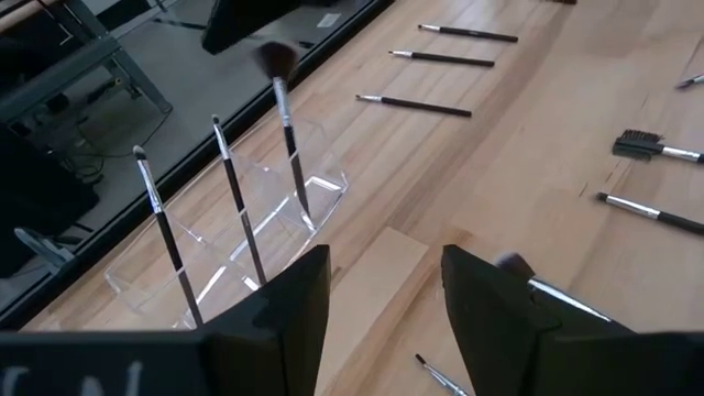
**To carry the brush near x=636, y=144 over to the handle near x=397, y=102, should the arm head toward the left side of the frame?**
Yes.

**With zero at the image's left edge, would a horizontal ruler reading at the handle near x=397, y=102 exceed one at the brush near x=636, y=144?**
No.

